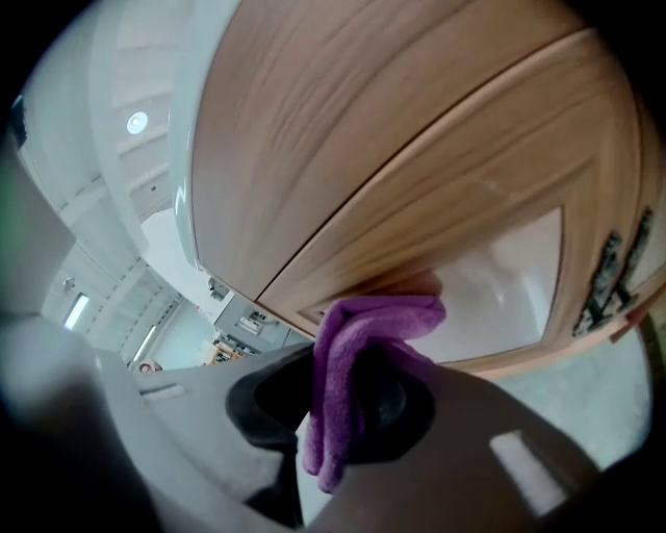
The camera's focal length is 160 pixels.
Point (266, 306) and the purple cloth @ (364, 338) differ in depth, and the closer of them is the purple cloth @ (364, 338).
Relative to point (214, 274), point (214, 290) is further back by 214.3 cm.
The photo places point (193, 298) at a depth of 206.7 cm.
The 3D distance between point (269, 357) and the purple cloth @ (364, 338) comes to 5.7 cm.
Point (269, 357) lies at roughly 7.8 cm from the camera.
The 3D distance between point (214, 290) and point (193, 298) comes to 39.6 cm.
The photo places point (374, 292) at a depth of 10.3 cm.
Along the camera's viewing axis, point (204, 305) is 213.5 cm out.
